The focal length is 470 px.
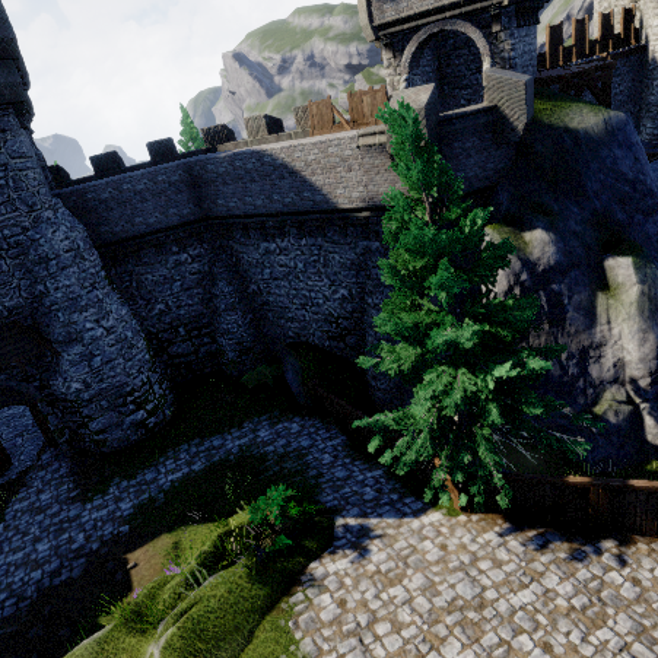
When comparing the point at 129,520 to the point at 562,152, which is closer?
the point at 562,152

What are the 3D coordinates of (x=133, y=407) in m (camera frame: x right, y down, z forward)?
(-8.50, 3.32, 20.29)

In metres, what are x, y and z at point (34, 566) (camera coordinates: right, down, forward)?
(-9.58, 7.62, 15.52)

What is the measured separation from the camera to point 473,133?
14777 millimetres

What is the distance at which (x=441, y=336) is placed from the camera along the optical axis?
410 inches

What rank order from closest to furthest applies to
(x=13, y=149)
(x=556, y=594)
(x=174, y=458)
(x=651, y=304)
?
(x=556, y=594) < (x=651, y=304) < (x=13, y=149) < (x=174, y=458)

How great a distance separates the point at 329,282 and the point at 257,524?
1055 centimetres

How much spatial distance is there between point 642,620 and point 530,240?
394 inches

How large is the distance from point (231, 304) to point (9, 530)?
1207cm

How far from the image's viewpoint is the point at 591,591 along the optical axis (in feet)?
34.7

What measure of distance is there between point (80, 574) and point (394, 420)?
1121 centimetres

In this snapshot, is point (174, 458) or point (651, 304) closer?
point (651, 304)

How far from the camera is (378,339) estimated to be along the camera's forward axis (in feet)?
60.5

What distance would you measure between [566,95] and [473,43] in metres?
5.03

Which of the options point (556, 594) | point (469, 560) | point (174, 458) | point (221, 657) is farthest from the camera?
point (174, 458)

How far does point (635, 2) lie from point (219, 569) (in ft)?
109

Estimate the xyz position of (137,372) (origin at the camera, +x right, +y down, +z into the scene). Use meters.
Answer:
(-8.29, 1.80, 20.12)

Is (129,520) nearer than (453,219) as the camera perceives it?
No

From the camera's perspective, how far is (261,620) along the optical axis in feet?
33.8

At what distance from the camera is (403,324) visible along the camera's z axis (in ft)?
37.6

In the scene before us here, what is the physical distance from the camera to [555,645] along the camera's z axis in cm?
951

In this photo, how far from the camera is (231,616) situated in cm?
1023

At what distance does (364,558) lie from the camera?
1172 centimetres
